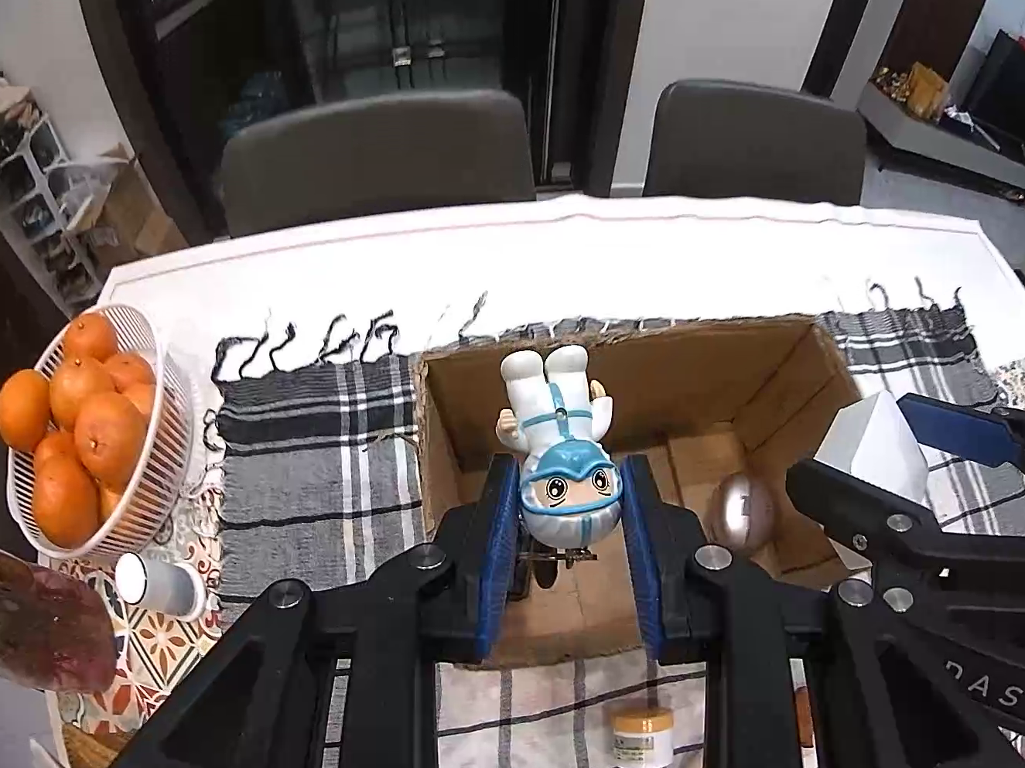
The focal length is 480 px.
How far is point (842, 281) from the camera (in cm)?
49.8
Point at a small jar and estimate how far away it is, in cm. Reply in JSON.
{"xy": [644, 729], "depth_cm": 22.2}
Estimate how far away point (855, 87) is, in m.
2.11
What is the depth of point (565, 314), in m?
0.43
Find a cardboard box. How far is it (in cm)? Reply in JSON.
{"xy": [718, 397], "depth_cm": 32.7}
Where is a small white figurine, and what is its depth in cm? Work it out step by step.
Position in the image: (555, 422)
Opposite edges: (547, 358), (568, 548)
Size in pixels = √((568 - 547)² + (548 - 358)²) = 191 px
True size ≈ 5.0 cm
Depth = focal length · true size / size in pixels = 480 · 5.0 / 191 = 12.6 cm
